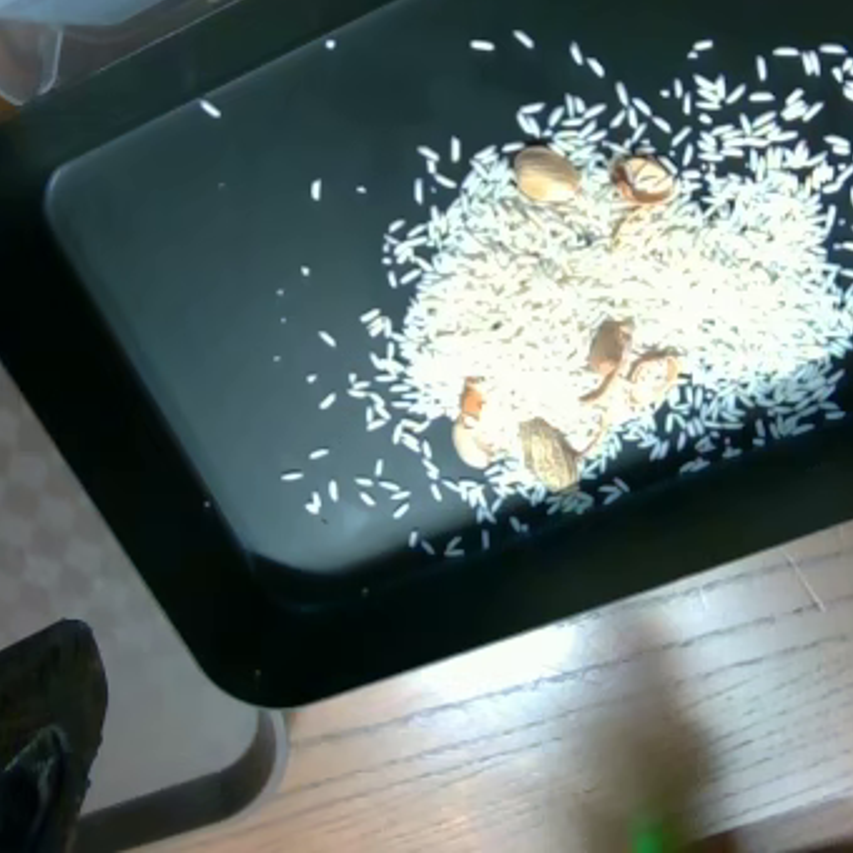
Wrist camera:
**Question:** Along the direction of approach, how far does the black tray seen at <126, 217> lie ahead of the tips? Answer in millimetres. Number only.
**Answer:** 171

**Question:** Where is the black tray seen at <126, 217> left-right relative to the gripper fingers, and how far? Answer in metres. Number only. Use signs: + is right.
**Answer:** -0.111

